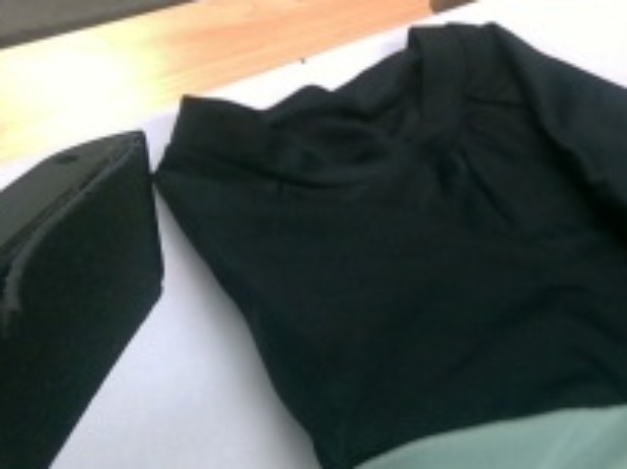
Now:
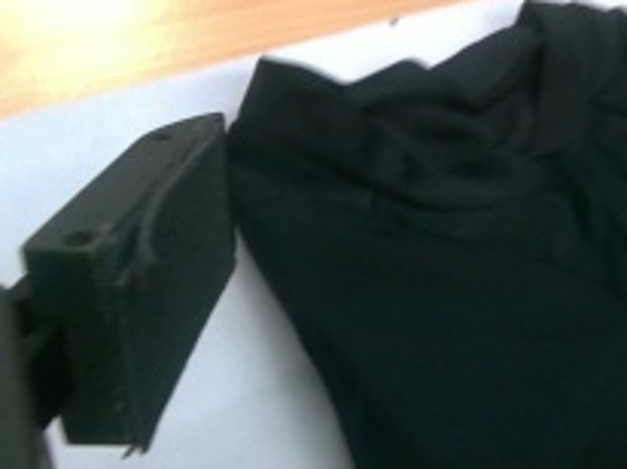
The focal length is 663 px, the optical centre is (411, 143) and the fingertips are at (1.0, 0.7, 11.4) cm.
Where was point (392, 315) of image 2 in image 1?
[281, 251]
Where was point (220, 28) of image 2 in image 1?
[170, 87]
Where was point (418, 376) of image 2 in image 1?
[297, 284]
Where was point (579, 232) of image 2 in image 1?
[440, 189]
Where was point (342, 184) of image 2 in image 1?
[253, 177]
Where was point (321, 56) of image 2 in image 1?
[242, 93]
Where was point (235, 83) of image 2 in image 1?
[171, 118]
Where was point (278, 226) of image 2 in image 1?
[200, 205]
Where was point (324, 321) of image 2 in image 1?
[229, 259]
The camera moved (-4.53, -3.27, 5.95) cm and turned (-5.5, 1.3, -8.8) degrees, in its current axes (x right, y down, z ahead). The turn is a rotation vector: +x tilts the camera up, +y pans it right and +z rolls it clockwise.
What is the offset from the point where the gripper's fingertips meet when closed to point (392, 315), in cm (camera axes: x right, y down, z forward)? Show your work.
Match in image 1: (281, 251)
Lens distortion: small
Without the rotation = (281, 251) rotated by (5.5, -1.3, 8.8) degrees = (257, 165)
Disparity in y = 165 - 315 = -150 px
Pixels from centre = 165 - 143 = 22 px
Depth = (focal length * move down - pixels from centre * move ahead) / disparity = (663 * (-3.27) - 22 * 5.95) / (-150) = (-2168.01 - 130.9) / (-150) = -2298.91 / (-150) = 15.3 cm
Right of the camera = (x - centre x) * depth / focal length = (392 - 411) * 15.3 / 663 = -0.4 cm
Down from the camera = (y - centre y) * depth / focal length = (315 - 143) * 15.3 / 663 = 4.0 cm
Offset = (right, down, depth) - fingertips = (-0.4, 4.0, 15.3) - (1.0, 0.7, 11.4) = (-1.4, 3.3, 3.9) cm
Would closing now pinch that exact spot? no
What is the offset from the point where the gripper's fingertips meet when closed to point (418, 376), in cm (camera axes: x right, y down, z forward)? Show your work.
Match in image 1: (297, 284)
Lens distortion: small
Without the rotation = (297, 284) rotated by (5.5, -1.3, 8.8) degrees = (268, 199)
Disparity in y = 199 - 376 = -177 px
Pixels from centre = 199 - 143 = 56 px
Depth = (focal length * move down - pixels from centre * move ahead) / disparity = (663 * (-3.27) - 56 * 5.95) / (-177) = (-2168.01 - 333.2) / (-177) = -2501.21 / (-177) = 14.1 cm
Right of the camera = (x - centre x) * depth / focal length = (418 - 411) * 14.1 / 663 = 0.1 cm
Down from the camera = (y - centre y) * depth / focal length = (376 - 143) * 14.1 / 663 = 5.0 cm
Offset = (right, down, depth) - fingertips = (0.1, 5.0, 14.1) - (1.0, 0.7, 11.4) = (-0.9, 4.3, 2.7) cm
Would closing now pinch that exact spot? no
